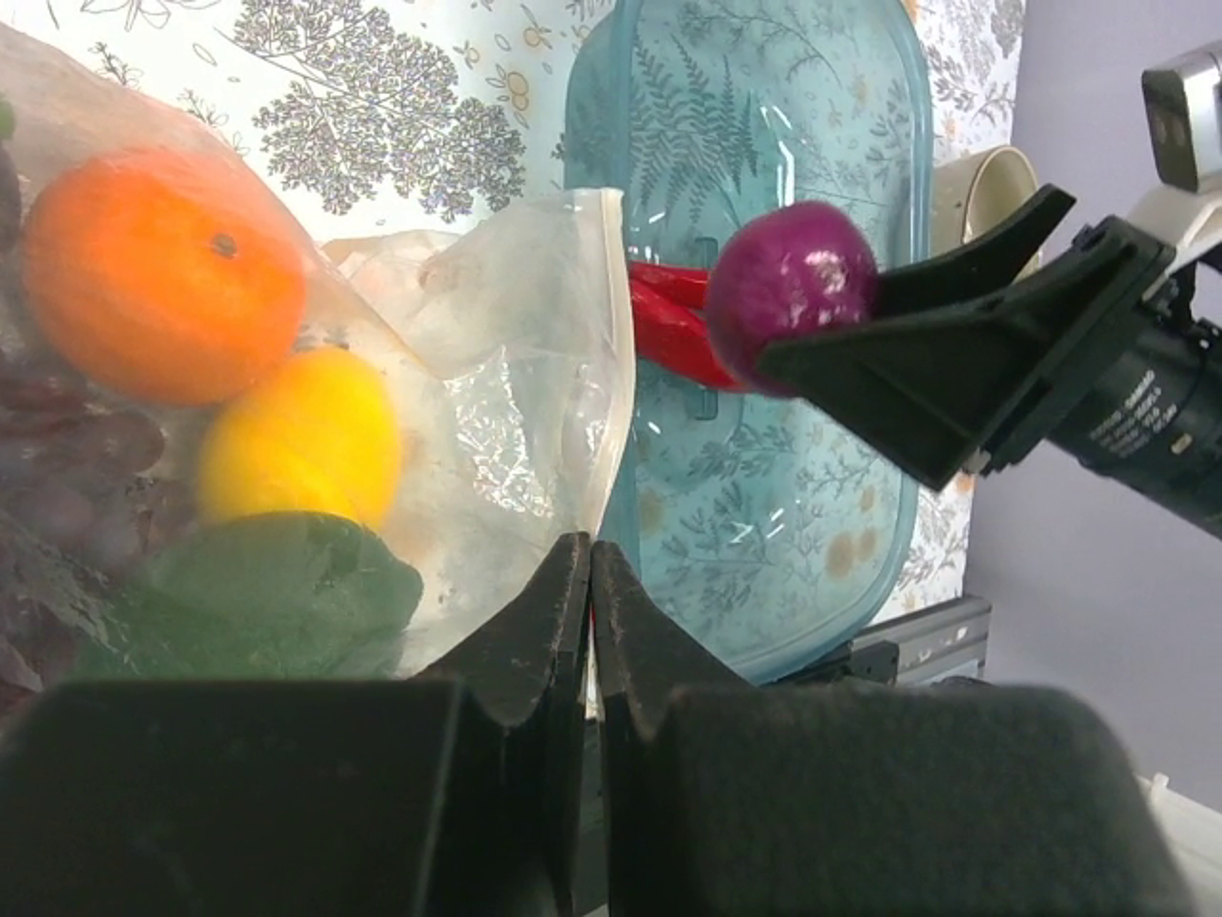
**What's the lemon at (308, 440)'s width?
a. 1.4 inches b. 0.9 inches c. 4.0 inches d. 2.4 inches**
d.

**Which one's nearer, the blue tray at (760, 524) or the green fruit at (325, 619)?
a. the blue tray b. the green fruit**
b.

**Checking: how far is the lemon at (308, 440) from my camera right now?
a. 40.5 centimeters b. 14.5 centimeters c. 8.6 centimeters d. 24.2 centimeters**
d.

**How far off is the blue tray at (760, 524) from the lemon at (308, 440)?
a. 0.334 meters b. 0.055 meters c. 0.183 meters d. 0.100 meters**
a.

